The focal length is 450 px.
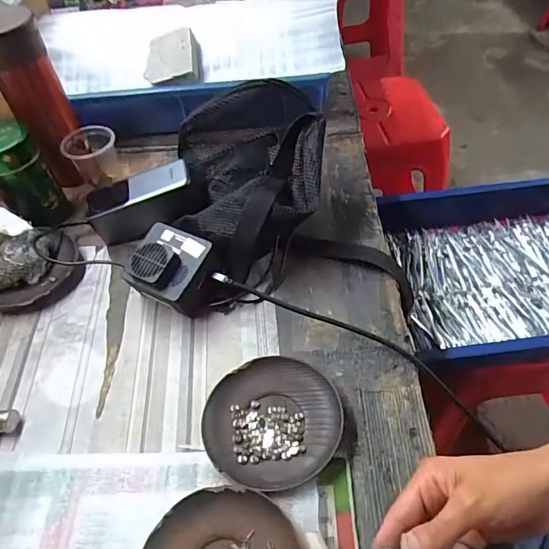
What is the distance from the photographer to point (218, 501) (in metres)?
0.341

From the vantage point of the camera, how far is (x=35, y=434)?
0.399 meters

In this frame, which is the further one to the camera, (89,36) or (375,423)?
(89,36)

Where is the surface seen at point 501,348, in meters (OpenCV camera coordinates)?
(0.266, 0.087, 0.513)

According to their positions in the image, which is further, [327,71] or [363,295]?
[327,71]

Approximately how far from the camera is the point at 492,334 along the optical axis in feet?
1.864

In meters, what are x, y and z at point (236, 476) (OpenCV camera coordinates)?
(-0.030, 0.162, 0.355)

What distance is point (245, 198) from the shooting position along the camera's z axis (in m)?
0.488

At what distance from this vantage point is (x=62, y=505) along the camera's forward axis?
364 millimetres

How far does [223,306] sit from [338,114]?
0.385 m

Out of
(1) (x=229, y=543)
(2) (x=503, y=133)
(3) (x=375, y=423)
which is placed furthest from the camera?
(2) (x=503, y=133)

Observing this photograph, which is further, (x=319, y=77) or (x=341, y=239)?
(x=319, y=77)

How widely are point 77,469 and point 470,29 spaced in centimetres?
239.7

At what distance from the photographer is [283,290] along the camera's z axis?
1.596 feet

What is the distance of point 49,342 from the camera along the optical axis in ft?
1.537

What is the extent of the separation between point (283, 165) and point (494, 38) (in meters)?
2.155

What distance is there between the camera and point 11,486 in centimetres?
37.4

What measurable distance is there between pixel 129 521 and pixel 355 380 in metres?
0.221

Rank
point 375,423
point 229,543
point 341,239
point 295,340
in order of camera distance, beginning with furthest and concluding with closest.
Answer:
point 341,239, point 295,340, point 375,423, point 229,543

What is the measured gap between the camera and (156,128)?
2.154 ft

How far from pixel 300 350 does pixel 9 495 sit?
274mm

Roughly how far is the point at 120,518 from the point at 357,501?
0.615 ft

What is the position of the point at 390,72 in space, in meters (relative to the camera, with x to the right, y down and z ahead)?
(0.447, -0.781, 1.711)
